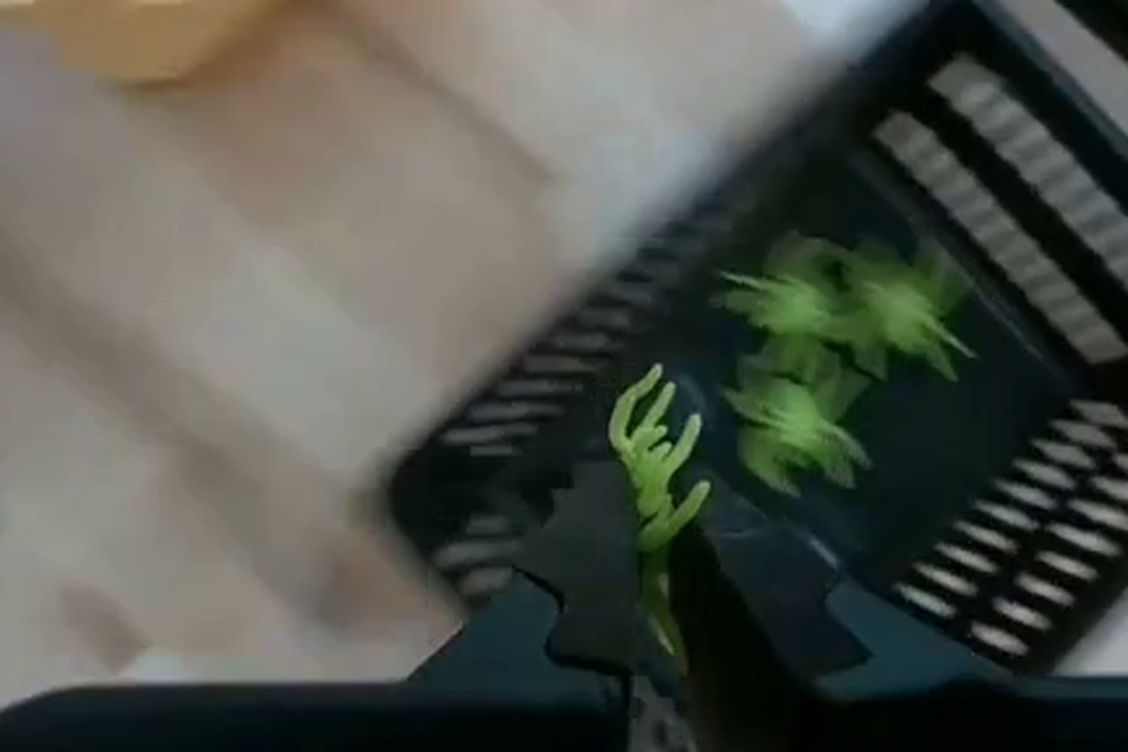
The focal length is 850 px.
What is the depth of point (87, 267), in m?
0.20
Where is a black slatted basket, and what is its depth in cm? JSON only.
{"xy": [1050, 455], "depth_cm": 19.9}
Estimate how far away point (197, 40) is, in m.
0.19
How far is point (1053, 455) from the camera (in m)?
0.20
